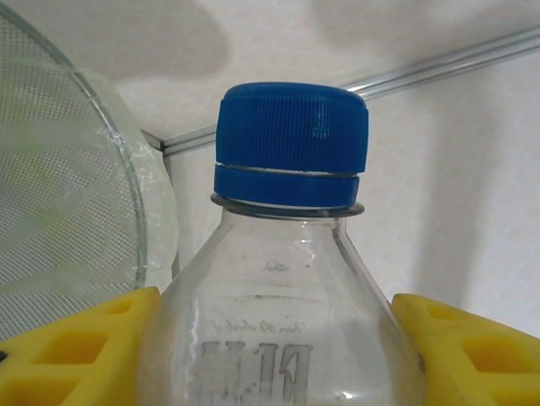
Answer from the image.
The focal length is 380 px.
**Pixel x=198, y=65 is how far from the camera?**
Roughly 64.8cm.

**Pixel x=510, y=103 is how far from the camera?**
Roughly 69.8cm.

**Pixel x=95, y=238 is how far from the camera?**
Roughly 31.7cm.

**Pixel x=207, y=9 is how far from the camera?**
Roughly 51.9cm.

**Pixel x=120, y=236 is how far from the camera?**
Roughly 31.2cm.

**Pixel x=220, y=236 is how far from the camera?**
Roughly 8.4cm.

